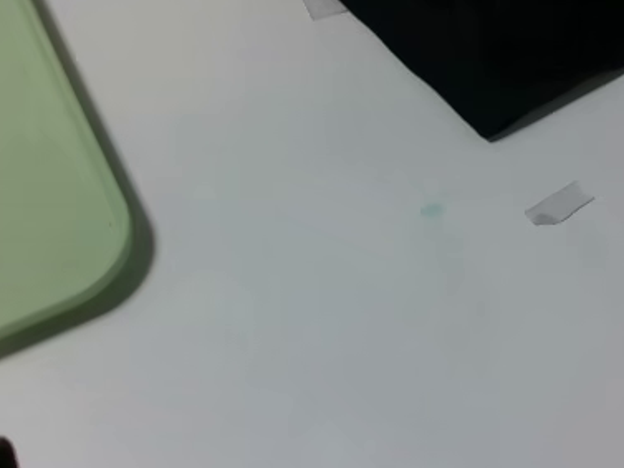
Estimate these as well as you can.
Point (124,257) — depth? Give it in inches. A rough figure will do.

approximately 16 in

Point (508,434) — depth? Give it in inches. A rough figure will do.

approximately 14 in

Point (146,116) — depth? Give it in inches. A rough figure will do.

approximately 18 in

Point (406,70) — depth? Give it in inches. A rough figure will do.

approximately 18 in

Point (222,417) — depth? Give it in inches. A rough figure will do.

approximately 15 in

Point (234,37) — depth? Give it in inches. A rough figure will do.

approximately 19 in

